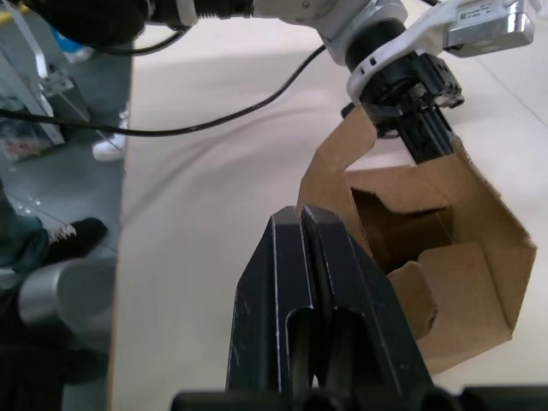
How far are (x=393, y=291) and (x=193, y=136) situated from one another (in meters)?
0.261

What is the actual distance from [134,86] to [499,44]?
31.3cm

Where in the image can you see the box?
[445,257]

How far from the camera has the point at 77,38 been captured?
21.2cm

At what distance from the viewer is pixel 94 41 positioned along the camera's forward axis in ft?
0.699

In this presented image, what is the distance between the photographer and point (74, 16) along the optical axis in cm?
19.8

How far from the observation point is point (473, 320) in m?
0.137

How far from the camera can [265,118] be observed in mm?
303

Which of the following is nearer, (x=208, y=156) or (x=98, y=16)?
(x=98, y=16)

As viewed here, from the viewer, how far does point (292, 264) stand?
66mm

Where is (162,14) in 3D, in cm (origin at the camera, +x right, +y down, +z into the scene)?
(-7.7, -12.7, 22.1)

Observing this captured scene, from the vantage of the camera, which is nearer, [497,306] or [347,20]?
[497,306]

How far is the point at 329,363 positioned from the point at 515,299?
11.8cm

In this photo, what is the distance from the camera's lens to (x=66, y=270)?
1.147 feet

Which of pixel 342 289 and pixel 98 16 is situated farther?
pixel 98 16

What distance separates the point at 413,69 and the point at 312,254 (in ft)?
0.638

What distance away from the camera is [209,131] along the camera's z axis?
0.976 feet

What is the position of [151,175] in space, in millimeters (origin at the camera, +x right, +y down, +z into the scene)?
(-102, -24, 270)
